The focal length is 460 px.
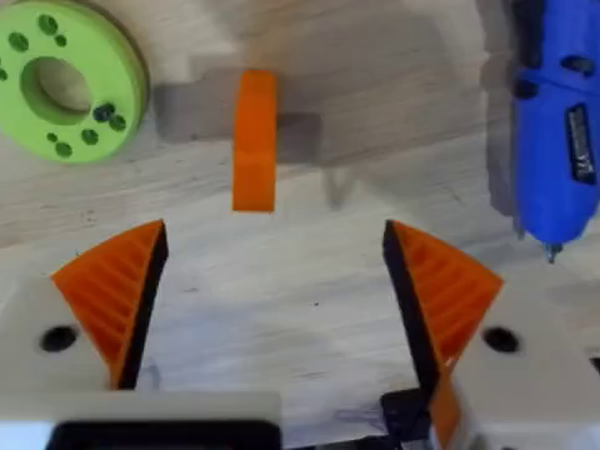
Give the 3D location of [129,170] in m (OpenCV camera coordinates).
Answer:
(-0.110, -0.035, 0.289)

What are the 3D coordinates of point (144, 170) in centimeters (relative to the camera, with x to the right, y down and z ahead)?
(-10.1, -3.5, 29.0)

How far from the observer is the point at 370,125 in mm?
282

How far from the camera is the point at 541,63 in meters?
0.23

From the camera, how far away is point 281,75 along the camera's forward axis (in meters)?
0.26

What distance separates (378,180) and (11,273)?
0.28 metres

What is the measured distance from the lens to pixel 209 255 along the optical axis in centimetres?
33.1

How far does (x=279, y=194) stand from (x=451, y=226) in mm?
125

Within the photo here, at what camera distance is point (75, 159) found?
0.855 ft

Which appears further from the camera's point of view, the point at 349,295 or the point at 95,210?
the point at 349,295

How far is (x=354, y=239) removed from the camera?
0.33 metres

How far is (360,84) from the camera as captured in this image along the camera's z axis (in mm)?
267

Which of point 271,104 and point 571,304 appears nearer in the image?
point 271,104

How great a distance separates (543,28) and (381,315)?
0.759ft

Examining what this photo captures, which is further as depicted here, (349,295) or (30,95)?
(349,295)

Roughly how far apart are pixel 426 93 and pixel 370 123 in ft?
0.12

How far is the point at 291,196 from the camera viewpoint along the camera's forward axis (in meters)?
0.31
